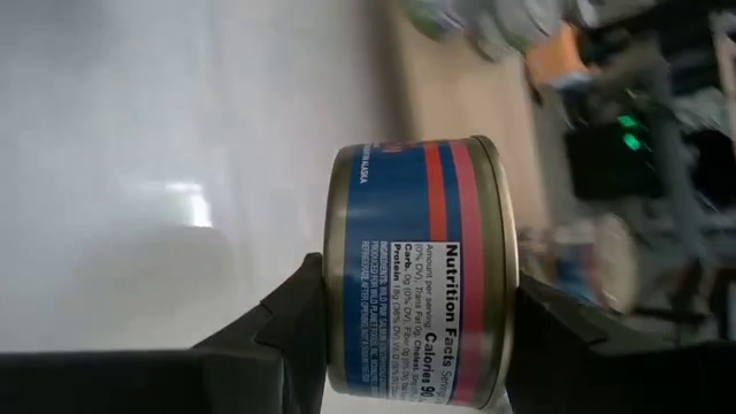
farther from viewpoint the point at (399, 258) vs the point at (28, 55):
point at (28, 55)
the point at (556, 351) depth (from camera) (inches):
2.7
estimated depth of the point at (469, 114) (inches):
14.4
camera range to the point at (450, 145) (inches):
4.0
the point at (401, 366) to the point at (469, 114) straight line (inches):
12.5
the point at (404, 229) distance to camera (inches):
3.4
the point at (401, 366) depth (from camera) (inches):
3.6
